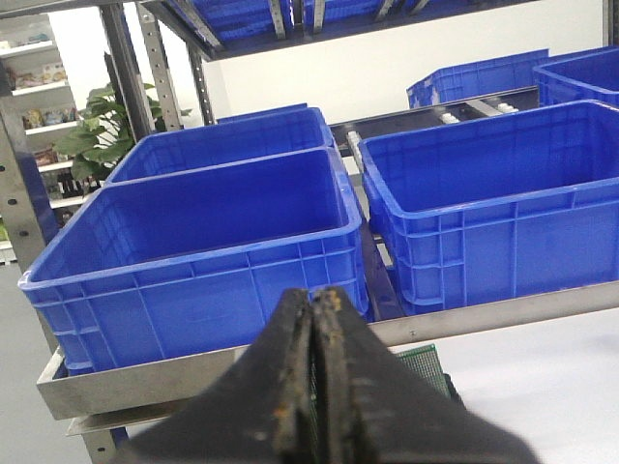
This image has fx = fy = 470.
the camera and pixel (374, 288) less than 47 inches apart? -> yes
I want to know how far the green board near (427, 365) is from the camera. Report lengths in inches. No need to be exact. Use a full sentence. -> Looking through the camera, the green board near (427, 365) is about 18 inches away.
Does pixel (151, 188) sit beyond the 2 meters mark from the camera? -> no
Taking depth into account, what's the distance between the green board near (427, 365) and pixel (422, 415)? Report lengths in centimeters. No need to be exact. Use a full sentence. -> The green board near (427, 365) and pixel (422, 415) sit about 41 centimeters from each other.
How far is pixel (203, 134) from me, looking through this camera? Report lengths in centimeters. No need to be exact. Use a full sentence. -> The range from the camera to pixel (203, 134) is 116 centimeters.
